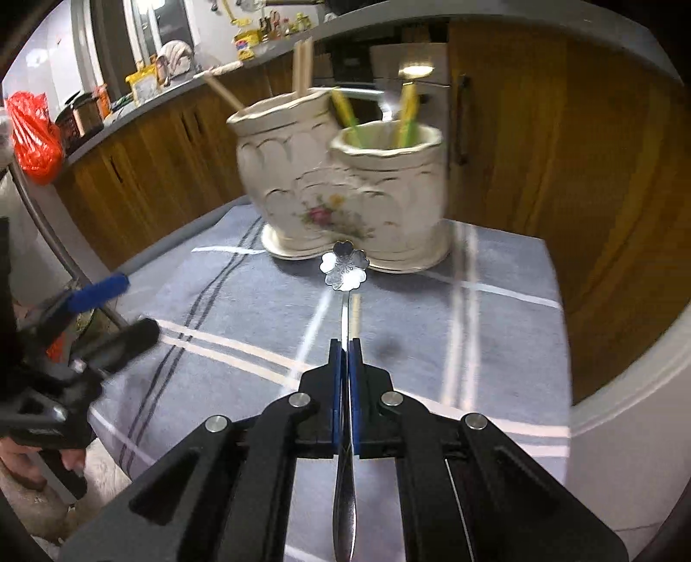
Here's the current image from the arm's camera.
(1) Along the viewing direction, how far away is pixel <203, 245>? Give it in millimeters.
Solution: 321 mm.
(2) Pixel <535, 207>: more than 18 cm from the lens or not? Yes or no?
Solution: Yes.
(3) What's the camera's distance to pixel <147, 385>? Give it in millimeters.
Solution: 191 mm.
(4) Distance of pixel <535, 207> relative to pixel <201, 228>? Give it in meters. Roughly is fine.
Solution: 1.46 m.
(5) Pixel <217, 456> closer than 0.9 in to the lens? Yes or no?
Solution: No.
